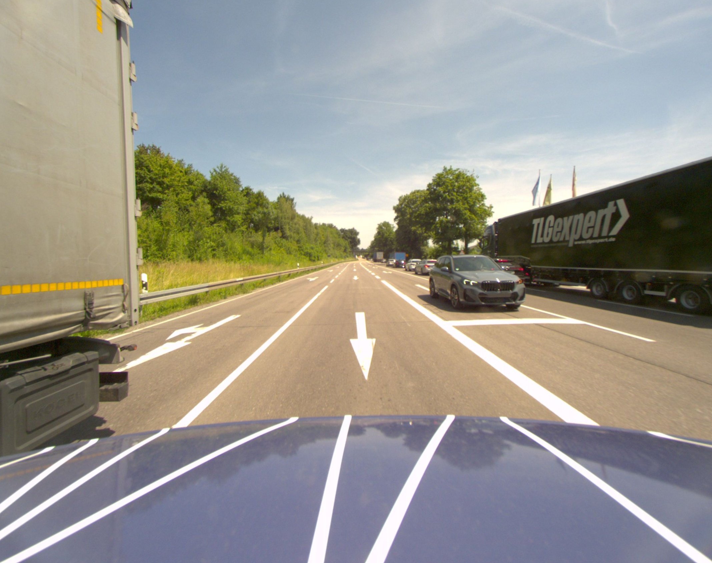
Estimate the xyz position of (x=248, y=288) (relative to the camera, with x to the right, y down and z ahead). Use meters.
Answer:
(-5.94, 0.38, 16.56)

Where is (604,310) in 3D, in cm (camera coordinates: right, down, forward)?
(772, 88, 976)

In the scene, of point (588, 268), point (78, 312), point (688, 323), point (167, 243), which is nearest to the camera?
point (78, 312)

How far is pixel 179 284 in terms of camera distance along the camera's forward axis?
14.8 metres

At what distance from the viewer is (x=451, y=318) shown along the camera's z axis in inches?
328

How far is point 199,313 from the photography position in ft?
34.3

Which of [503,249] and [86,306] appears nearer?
[86,306]

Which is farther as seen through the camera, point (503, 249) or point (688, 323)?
point (503, 249)

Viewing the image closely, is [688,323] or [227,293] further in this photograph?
[227,293]

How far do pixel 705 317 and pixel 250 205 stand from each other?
171ft

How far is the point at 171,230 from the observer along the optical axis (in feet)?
102

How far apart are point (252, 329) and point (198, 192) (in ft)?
152

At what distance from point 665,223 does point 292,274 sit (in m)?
24.4

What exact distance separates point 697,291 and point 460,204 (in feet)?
136

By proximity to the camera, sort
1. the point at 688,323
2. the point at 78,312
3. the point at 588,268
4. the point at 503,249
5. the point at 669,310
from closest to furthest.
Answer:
the point at 78,312, the point at 688,323, the point at 669,310, the point at 588,268, the point at 503,249

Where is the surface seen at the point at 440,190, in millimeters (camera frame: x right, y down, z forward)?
(13514, -14733, 49037)

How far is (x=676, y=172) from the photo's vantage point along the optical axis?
8.51 meters

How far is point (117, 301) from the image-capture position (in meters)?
2.60

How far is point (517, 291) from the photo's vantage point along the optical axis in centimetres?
821

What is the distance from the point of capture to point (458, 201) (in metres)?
48.2

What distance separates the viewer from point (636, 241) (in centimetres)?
987

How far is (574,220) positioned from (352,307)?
9.87 meters

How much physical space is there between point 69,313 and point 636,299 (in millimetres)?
13605
